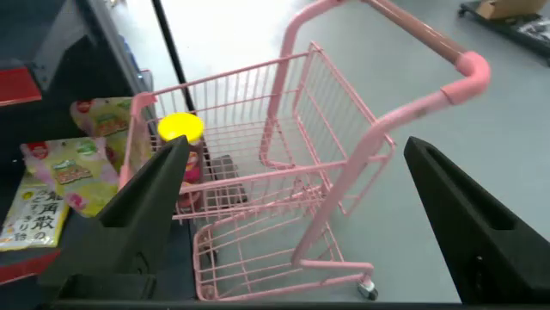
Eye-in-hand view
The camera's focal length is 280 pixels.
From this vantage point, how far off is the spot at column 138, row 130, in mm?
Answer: 620mm or so.
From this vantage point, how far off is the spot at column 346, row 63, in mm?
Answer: 2225mm or so.
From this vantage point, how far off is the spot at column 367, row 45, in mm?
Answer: 2413mm or so.
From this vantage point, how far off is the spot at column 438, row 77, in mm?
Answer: 2079mm or so.
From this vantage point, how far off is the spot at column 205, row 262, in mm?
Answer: 1023mm or so.
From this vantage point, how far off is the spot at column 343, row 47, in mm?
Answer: 2387mm or so.
